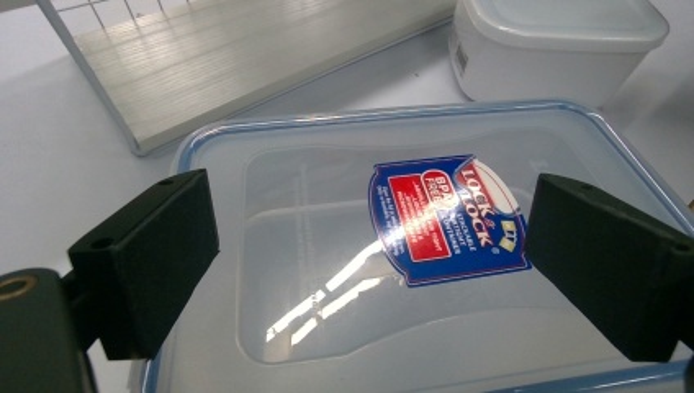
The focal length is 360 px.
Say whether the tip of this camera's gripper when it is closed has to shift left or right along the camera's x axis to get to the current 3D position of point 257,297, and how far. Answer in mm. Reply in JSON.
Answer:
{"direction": "left", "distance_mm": 49}

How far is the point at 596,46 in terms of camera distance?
227 mm

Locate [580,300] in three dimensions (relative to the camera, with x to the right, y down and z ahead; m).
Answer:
(0.055, 0.025, 0.083)

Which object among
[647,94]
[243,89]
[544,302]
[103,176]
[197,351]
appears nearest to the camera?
[197,351]

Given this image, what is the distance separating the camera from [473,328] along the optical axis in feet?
0.568

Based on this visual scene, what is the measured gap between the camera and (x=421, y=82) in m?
0.290

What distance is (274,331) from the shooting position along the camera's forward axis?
6.62 inches

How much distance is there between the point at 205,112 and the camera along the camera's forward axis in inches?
9.38

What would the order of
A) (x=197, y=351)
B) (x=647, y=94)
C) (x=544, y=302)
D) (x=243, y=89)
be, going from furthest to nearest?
(x=647, y=94) > (x=243, y=89) > (x=544, y=302) > (x=197, y=351)

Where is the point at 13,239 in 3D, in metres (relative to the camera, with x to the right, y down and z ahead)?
(-0.181, 0.023, 0.192)

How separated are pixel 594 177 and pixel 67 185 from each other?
0.334m

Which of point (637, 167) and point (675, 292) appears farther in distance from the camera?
point (637, 167)

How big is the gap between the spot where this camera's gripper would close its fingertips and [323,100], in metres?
0.179

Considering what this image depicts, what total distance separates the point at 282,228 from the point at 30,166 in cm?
16.9

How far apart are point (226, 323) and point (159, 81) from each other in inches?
7.31

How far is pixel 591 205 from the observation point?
8.1 cm

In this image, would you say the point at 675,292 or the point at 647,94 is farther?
the point at 647,94

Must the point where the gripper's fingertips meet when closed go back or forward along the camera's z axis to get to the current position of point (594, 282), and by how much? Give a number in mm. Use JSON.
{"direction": "back", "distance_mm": 28}

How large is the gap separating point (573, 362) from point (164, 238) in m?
0.185

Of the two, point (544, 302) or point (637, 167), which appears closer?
point (544, 302)

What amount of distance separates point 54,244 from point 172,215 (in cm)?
16.6

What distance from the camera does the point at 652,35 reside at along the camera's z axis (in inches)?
8.92

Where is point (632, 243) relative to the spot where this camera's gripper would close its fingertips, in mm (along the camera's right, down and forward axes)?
(53, 14, -36)

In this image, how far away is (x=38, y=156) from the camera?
227 millimetres

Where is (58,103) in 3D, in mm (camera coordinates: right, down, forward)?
(-211, -68, 257)

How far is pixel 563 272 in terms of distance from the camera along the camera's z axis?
88 millimetres

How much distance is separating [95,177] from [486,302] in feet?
0.787
